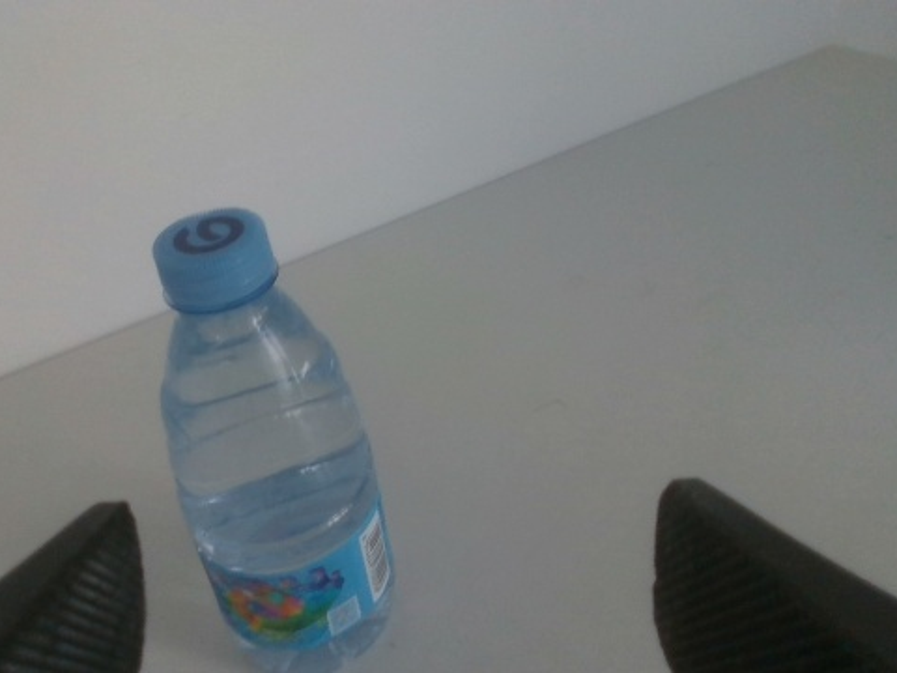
> How far in front of the tool tip does the printed label at (292, 608) sit along the tool axis, ignoring sideways offset?
Approx. 12.9 cm.
> How far in front of the tool tip does the cap at (213, 253) sit along the tool axis, ignoring sideways offset?
Approx. 12.2 cm.
> Identify whether the printed label at (292, 608) is left or right of the gripper in the image.
Left.
